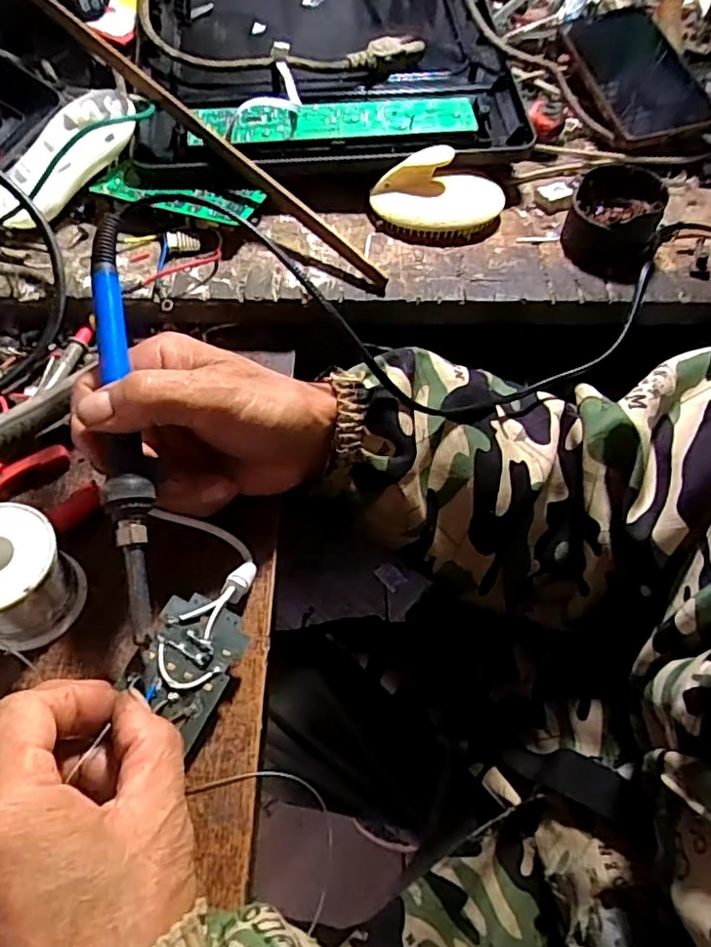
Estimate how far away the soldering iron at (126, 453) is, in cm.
28.0
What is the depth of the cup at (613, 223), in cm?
40.5
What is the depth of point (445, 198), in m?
0.397
